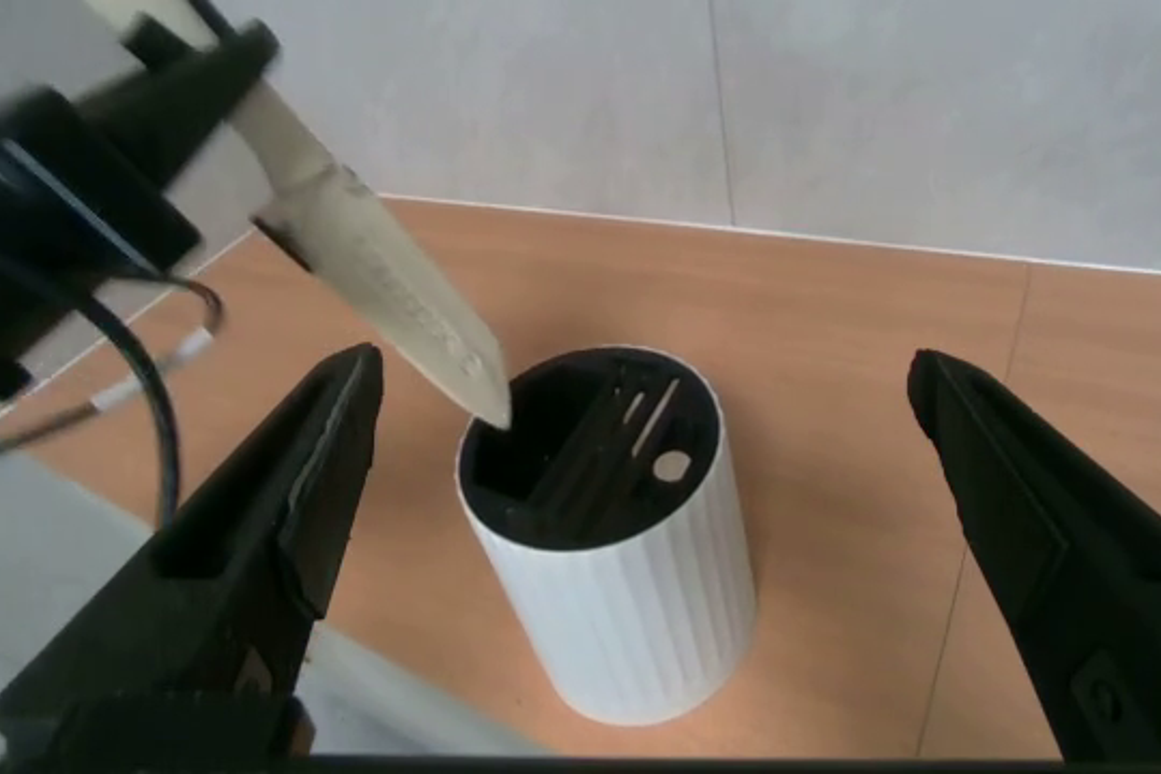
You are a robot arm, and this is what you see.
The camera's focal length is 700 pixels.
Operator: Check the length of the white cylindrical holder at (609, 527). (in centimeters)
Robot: Probably 23.4 centimeters.
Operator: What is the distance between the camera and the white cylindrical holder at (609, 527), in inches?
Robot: About 13.6 inches.
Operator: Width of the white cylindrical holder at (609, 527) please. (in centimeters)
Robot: About 13.1 centimeters, judging by the image.
